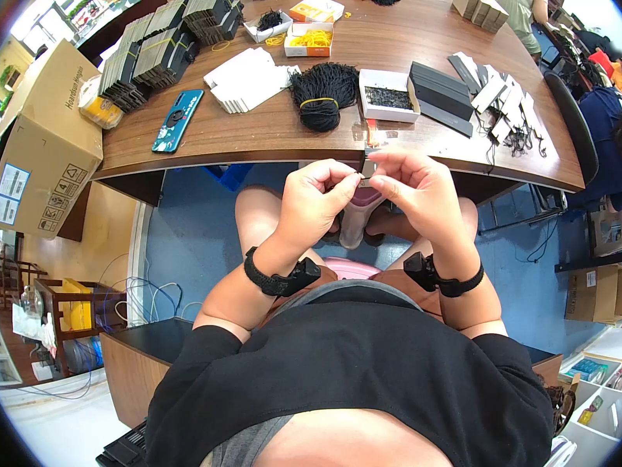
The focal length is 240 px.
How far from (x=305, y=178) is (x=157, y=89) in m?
0.56

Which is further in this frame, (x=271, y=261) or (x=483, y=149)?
(x=483, y=149)

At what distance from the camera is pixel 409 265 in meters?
0.32

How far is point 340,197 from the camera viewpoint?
0.24 metres

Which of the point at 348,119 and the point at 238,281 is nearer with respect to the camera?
the point at 238,281

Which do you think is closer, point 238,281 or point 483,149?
point 238,281

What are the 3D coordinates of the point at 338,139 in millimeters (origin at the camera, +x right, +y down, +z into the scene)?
(46, -155, 375)

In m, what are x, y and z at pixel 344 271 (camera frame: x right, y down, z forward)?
(0.092, 0.106, 0.659)

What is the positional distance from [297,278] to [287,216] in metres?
0.12

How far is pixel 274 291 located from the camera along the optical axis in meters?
0.30

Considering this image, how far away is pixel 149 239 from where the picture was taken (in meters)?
1.20

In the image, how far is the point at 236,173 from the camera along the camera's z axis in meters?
1.08

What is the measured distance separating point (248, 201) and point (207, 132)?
0.19 meters

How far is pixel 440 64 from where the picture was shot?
39.5 centimetres

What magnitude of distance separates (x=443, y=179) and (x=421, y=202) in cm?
3.3

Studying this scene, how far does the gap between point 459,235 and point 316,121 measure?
0.27 metres

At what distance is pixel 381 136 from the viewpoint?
0.37m

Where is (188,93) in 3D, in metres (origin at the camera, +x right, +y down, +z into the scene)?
(-0.279, -0.308, 0.417)

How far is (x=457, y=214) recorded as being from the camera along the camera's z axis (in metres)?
0.21

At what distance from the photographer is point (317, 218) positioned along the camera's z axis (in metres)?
0.24

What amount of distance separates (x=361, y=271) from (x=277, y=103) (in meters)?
0.47
